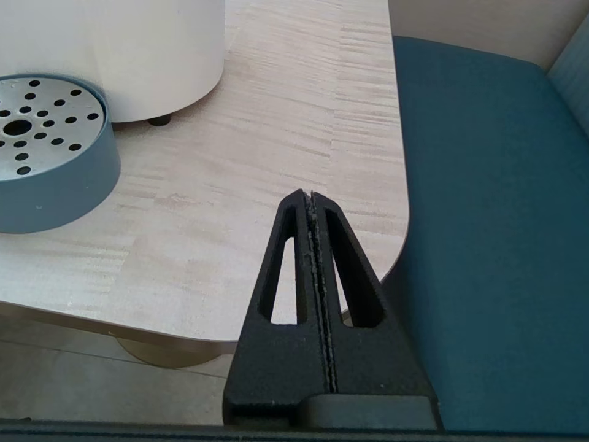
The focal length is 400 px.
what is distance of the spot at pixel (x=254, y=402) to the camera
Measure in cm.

~6.6 cm

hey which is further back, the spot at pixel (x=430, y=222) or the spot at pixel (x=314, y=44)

the spot at pixel (x=430, y=222)

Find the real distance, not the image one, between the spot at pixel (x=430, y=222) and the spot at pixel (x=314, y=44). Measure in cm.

~39.3 cm

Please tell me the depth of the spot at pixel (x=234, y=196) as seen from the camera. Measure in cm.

~30.1 cm

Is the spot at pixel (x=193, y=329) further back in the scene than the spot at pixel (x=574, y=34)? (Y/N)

N

